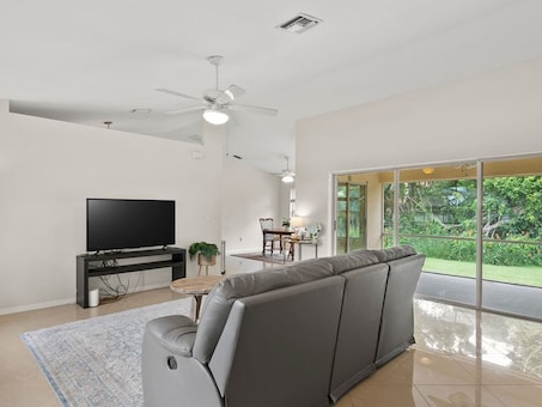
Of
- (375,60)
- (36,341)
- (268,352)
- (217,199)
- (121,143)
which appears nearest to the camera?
(268,352)

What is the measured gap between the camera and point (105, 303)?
16.3 feet

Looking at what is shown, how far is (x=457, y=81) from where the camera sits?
4715mm

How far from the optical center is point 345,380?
7.76 ft

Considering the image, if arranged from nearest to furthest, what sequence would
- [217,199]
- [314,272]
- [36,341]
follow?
[314,272], [36,341], [217,199]

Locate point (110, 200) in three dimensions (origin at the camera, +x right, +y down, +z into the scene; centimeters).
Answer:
(-235, -3, 529)

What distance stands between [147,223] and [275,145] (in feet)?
13.9

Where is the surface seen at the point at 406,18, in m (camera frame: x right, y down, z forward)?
(1.26, -1.70, 3.21)

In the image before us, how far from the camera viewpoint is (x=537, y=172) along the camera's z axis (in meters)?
4.18

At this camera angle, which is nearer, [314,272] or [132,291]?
[314,272]

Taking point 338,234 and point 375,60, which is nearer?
point 375,60

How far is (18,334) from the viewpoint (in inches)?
148

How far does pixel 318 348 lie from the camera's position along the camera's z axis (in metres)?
2.03

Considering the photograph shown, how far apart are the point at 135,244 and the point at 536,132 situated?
5.71 m

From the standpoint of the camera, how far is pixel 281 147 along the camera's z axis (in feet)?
29.7

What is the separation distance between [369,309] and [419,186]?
3495 millimetres

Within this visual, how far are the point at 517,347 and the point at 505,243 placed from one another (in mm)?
1726

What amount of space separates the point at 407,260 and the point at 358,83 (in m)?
3.07

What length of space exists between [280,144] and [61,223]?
5213mm

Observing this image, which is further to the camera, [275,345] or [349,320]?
[349,320]

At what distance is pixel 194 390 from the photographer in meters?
1.74

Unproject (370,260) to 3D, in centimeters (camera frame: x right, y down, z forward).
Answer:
(75, 43, 254)

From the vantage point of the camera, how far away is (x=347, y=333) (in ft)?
7.49
